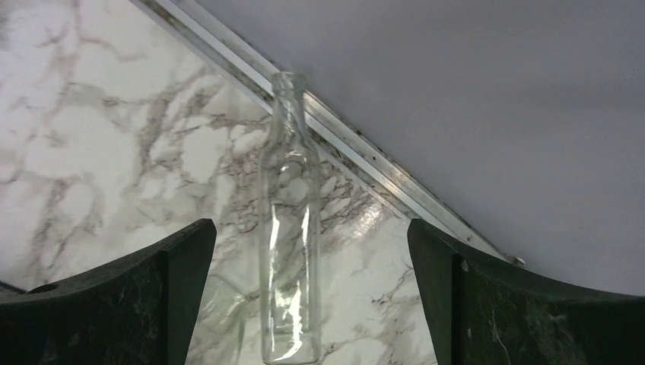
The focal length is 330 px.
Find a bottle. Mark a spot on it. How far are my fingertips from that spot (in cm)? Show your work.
Where the fingertips would meet: at (312, 226), depth ≈ 14.9 cm
Bottle: at (290, 163), depth ≈ 32.9 cm
Forward = object depth - fingertip depth = 32.9 - 14.9 = 18.0 cm
Right of the fingertips ≈ -2.9 cm
Down from the fingertips ≈ -4.0 cm
Straight-line distance = √(forward² + right² + down²) = √(18.0² + (-2.9)² + (-4.0)²) = 18.7 cm
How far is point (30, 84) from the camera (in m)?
0.294
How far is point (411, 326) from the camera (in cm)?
36.2
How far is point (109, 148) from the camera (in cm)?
30.7
